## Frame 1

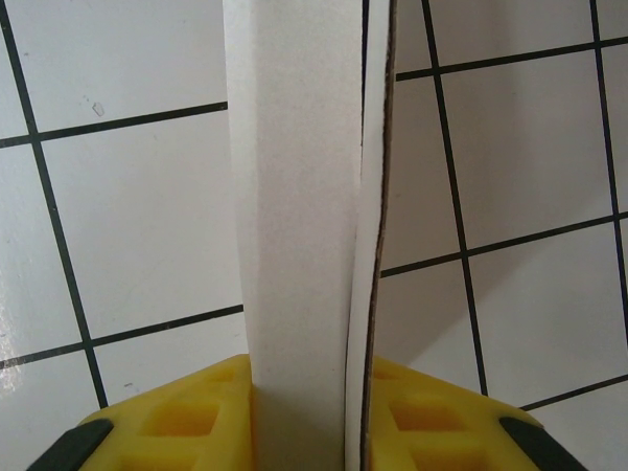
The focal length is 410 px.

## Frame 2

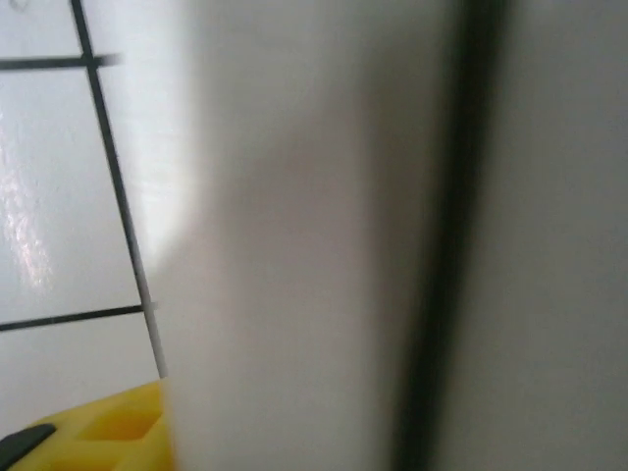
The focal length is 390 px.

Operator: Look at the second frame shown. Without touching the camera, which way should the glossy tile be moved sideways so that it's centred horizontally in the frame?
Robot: Right.
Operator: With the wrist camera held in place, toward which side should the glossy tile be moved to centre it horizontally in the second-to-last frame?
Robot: Right.
